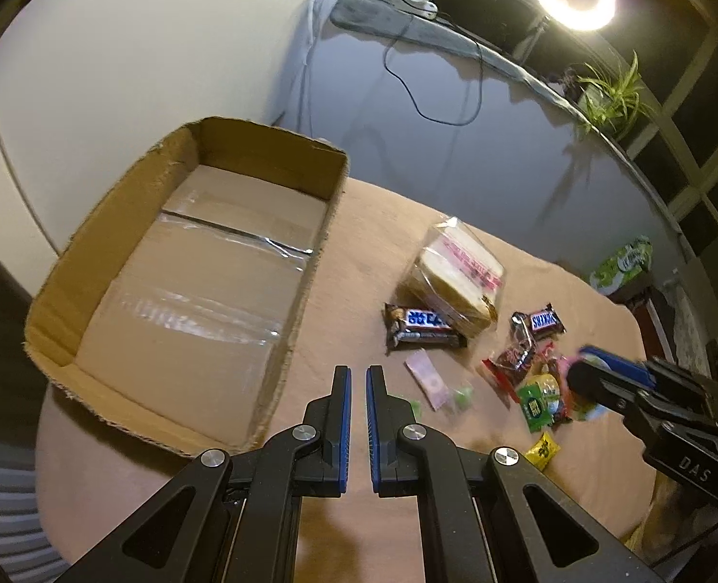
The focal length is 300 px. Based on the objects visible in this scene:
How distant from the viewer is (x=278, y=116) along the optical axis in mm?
596

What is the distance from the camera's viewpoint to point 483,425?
0.223m

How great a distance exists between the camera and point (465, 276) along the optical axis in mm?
233

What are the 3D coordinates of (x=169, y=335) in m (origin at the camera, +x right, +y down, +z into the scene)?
(-0.136, 0.031, 0.179)

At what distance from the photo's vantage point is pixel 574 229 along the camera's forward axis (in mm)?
756

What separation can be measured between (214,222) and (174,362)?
129 mm

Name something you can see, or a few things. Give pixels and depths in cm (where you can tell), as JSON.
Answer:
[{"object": "bars", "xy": [424, 328], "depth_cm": 23.2}, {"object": "box", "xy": [196, 291], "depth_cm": 20.3}, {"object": "small candies", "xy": [535, 404], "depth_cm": 23.5}, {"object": "green candy", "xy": [415, 407]}, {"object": "tabletop", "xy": [364, 267], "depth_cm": 26.7}, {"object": "sandwich", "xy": [456, 277], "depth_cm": 23.0}]

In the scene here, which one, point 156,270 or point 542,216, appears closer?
point 156,270

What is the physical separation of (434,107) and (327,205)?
0.486m

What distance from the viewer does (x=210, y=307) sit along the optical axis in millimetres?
201

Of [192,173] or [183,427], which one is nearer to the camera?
[183,427]

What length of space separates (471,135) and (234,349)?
695 mm

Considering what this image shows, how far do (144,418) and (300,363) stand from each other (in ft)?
0.393

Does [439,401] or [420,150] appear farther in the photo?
[420,150]

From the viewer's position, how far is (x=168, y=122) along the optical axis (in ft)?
0.732

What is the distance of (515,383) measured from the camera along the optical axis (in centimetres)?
23.2

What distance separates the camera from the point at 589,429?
0.250 metres

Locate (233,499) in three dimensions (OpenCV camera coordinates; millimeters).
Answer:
(-34, 56, 60)
